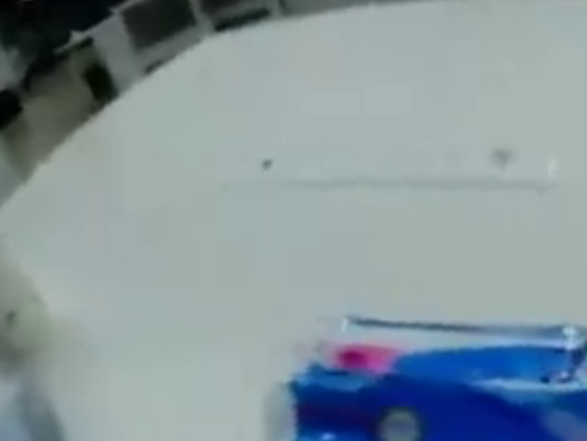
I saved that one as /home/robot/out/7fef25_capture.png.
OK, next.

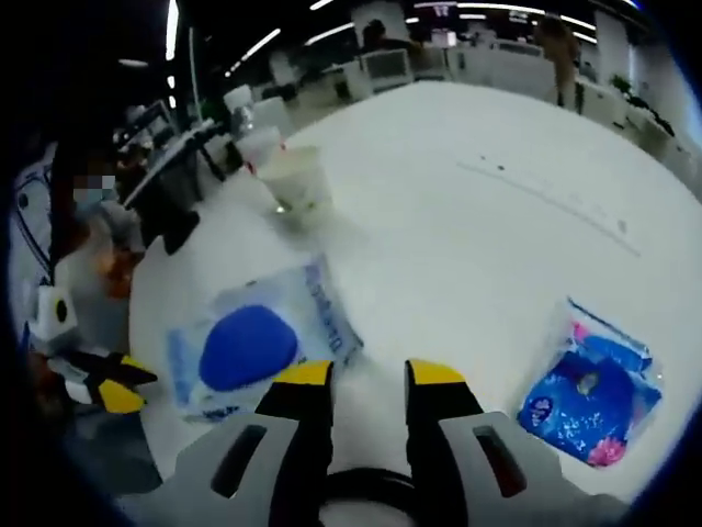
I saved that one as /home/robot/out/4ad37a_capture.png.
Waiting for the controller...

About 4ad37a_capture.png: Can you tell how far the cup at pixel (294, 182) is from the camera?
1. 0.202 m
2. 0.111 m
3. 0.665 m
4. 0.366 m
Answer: 1
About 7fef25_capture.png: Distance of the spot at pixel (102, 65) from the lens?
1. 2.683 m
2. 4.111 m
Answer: 2
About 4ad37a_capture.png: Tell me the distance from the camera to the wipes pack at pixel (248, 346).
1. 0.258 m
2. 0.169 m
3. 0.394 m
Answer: 2
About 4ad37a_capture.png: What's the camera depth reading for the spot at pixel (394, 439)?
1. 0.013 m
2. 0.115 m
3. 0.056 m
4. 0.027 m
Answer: 2
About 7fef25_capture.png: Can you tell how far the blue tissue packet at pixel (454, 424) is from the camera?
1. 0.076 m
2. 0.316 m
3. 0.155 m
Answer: 3
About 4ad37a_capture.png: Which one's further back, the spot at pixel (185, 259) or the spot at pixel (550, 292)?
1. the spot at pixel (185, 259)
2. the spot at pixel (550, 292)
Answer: 1
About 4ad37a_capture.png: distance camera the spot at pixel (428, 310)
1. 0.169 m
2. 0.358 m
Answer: 1
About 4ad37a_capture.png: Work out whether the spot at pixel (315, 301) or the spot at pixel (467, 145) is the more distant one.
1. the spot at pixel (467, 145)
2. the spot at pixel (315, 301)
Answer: 1
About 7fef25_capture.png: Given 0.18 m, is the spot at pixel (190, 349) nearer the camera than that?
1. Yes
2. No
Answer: 2
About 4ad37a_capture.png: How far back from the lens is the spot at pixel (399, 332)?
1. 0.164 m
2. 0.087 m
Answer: 1
